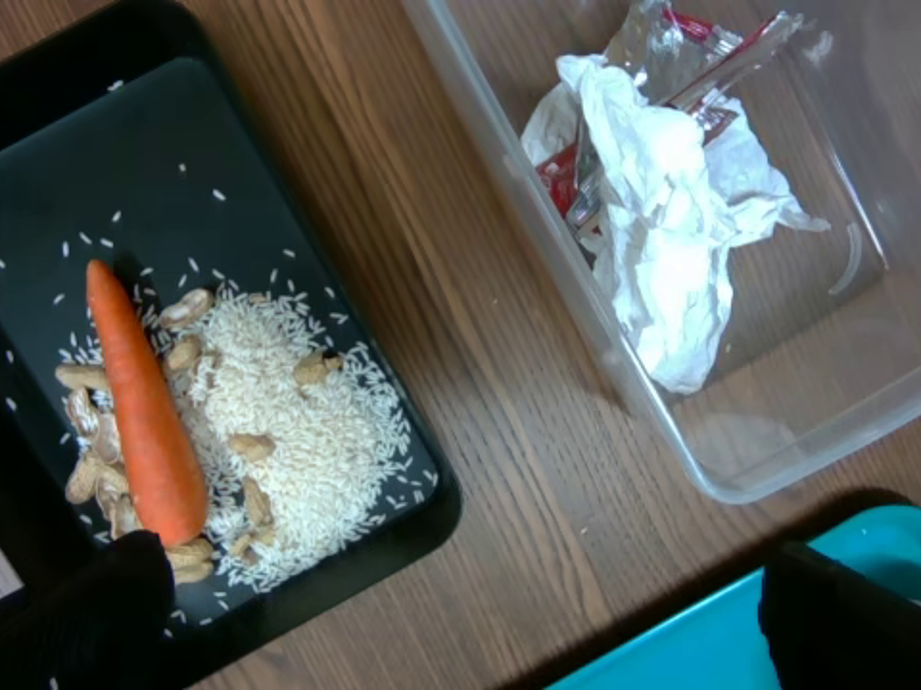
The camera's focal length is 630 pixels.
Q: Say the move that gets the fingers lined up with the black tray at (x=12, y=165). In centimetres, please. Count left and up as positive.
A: (+21.6, +2.1)
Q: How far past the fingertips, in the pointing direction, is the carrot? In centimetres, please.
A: 16.1
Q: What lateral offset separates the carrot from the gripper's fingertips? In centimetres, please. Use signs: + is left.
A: +14.2
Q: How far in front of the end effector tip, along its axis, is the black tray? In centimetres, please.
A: 22.8
